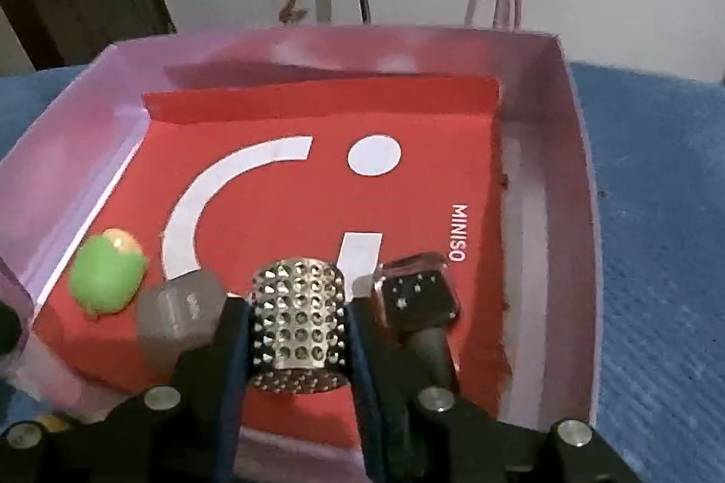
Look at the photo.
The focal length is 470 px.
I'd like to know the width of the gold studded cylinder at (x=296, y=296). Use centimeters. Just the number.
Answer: 2.3
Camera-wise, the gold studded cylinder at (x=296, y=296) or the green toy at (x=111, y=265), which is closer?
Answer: gold studded cylinder
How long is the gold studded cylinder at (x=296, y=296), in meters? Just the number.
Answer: 0.036
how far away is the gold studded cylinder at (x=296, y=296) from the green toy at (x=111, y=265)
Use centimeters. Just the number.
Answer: 14.8
